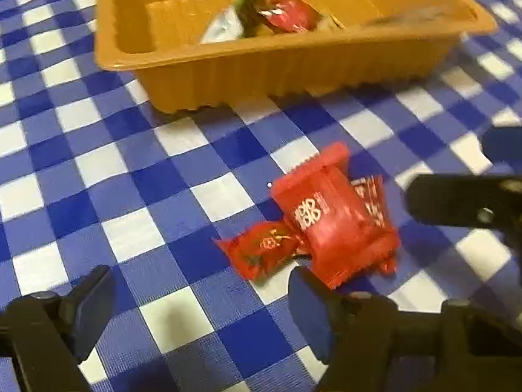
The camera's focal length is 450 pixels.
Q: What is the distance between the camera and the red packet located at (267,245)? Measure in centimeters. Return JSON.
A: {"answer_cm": 21.5}
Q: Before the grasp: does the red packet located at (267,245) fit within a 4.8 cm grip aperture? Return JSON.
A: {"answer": true}
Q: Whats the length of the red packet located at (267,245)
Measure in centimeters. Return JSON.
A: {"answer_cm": 3.7}
